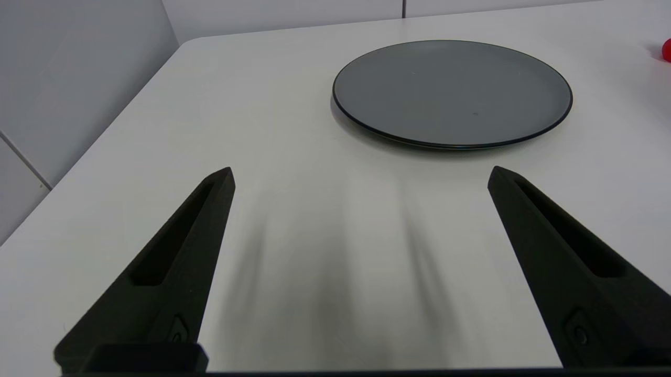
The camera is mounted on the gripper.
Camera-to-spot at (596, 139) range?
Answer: 0.289 meters
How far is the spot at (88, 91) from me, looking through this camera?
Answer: 0.369 meters
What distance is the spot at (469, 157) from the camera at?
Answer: 0.284 meters
